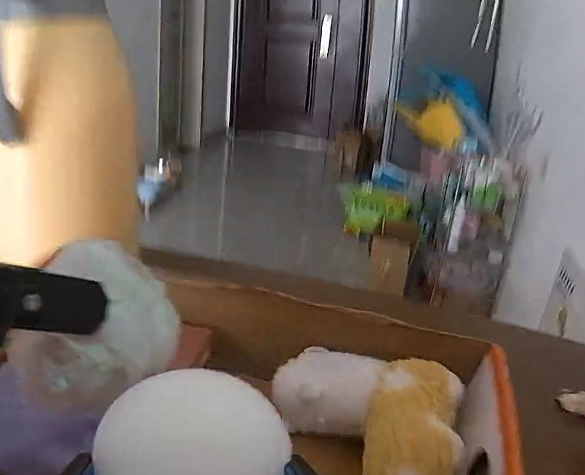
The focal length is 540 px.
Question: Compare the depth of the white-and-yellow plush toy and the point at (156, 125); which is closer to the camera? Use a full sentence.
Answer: Looking at the white-and-yellow plush toy and the point at (156, 125), the camera sits closer to the white-and-yellow plush toy.

